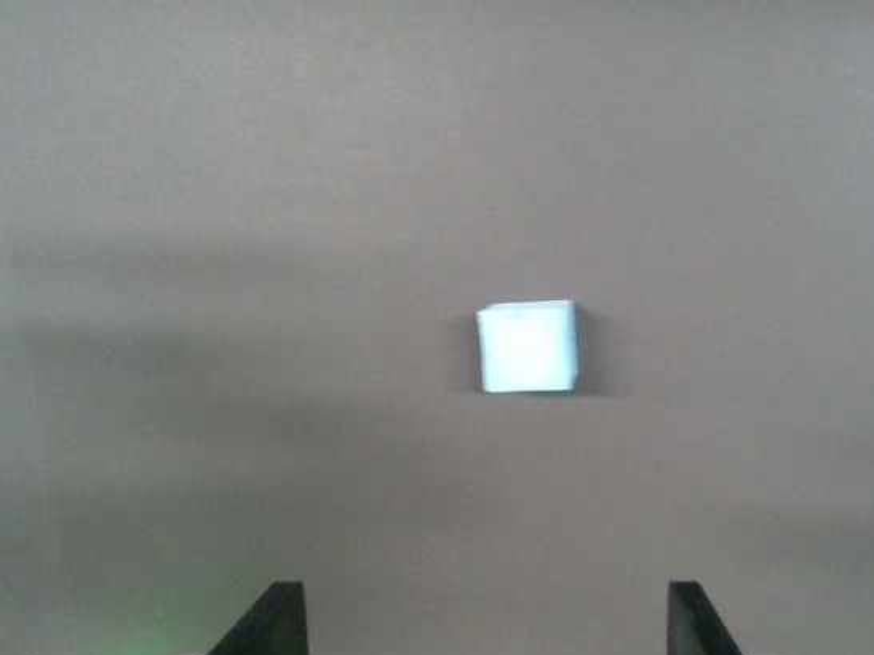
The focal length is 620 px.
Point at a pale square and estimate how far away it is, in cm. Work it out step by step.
Location: (526, 345)
Endpoints: (479, 350), (577, 345)
Apparent span = sqrt((577 - 479)^2 + (350 - 345)^2) = 98 px
Real span ≈ 7.4 cm
Depth = focal length * real span / apparent span = 620 * 7.4 / 98 = 46.8 cm
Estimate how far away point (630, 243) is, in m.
0.47
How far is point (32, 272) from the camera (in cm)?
54.1
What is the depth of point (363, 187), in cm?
48.3
